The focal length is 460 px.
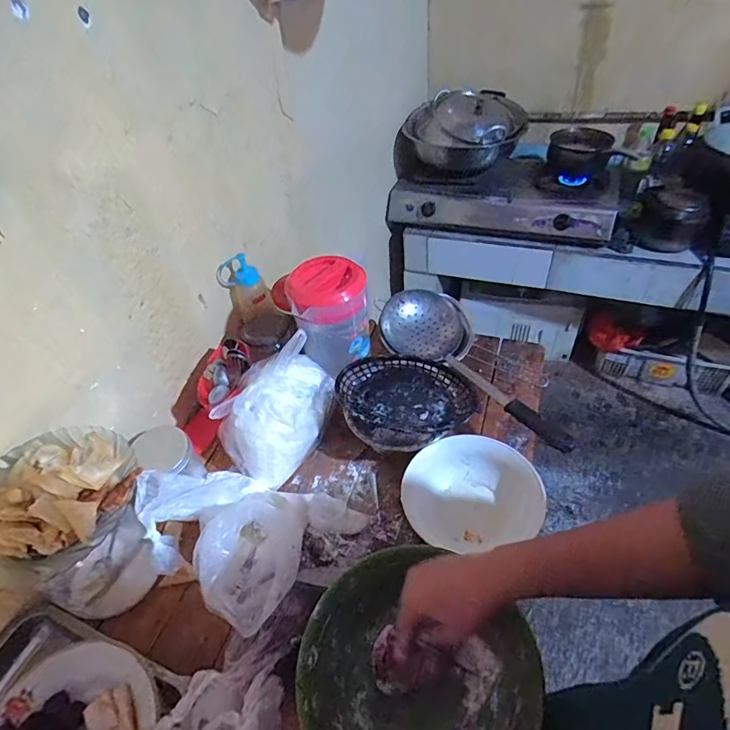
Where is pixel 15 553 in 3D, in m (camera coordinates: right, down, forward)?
(-0.353, 0.190, 0.468)

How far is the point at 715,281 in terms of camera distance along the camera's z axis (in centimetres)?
138.6

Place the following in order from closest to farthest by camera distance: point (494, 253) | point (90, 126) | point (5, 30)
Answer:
point (5, 30), point (90, 126), point (494, 253)

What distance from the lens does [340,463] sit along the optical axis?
30.11 inches

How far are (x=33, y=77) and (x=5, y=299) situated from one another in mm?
245

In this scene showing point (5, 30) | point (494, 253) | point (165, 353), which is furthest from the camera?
point (494, 253)

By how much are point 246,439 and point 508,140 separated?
4.064ft

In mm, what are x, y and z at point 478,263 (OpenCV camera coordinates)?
(402, -360, 1639)

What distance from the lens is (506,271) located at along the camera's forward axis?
161.8 centimetres

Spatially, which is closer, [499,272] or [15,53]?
[15,53]

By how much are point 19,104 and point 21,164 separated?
0.060 m

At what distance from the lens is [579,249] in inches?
57.39

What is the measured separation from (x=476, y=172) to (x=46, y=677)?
1.601m

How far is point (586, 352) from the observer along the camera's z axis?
189.7 cm

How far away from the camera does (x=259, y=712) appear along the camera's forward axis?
473 mm

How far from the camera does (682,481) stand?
61.91 inches

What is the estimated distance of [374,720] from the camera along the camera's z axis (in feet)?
1.667

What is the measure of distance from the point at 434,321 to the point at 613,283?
2.936 ft

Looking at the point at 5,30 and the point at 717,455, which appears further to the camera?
the point at 717,455

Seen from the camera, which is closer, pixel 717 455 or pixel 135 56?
pixel 135 56

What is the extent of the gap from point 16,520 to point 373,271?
4.637 feet

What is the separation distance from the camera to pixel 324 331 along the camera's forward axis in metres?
0.756

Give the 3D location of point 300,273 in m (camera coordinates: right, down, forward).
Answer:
(-0.101, -0.144, 0.728)
